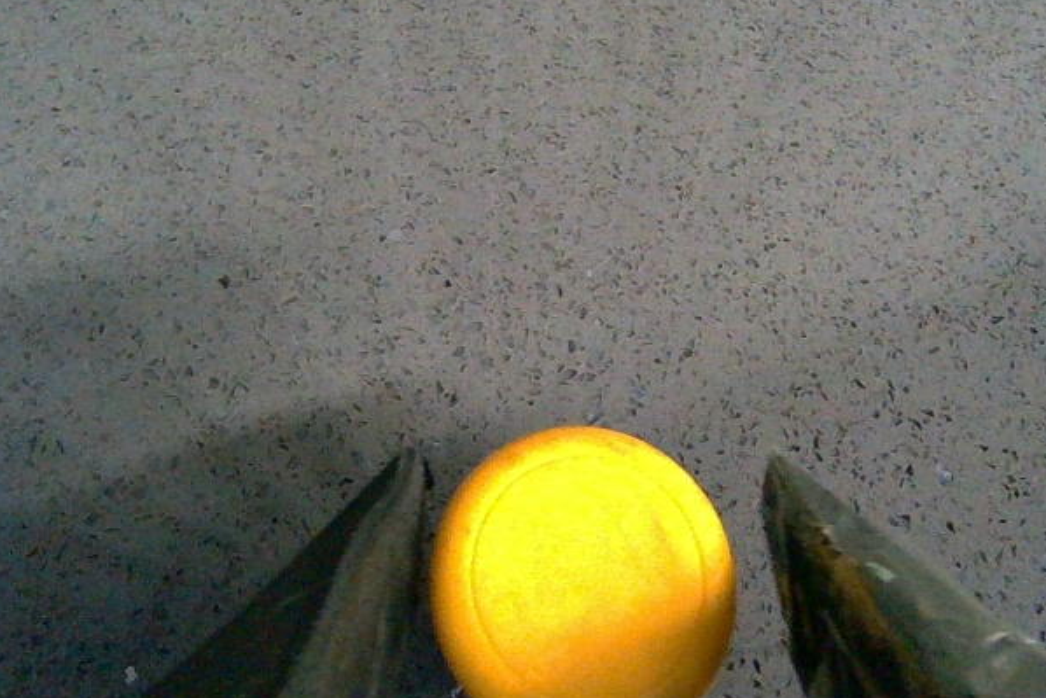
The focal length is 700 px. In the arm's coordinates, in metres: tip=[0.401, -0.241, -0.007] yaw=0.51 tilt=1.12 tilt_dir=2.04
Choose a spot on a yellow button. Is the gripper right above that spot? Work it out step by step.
Yellow button: pixel (583, 579)
Where the gripper would land: (587, 473)
Offset right in the picture ≈ -0.004 m
Offset up in the picture ≈ -0.019 m
Picture right, in the arm's axes = (cos(yaw), sin(yaw)) = (cos(0.51), sin(0.51)) = (0.873, 0.488)
Picture up, in the arm's axes = (-sin(yaw), cos(yaw)) = (-0.488, 0.873)
Move = offset right * picture right + offset up * picture up = -0.004 * (0.873, 0.488) + (-0.019) * (-0.488, 0.873) = (0.006, -0.019) m
Target = tip + move = (0.401, -0.241) + (0.006, -0.019) = (0.407, -0.260) m
Distance to move = sqrt(0.006^2 + (-0.019)^2) = 0.01992 m
Lined up (within 0.02 m)? 0.01992 < 0.02, so yes
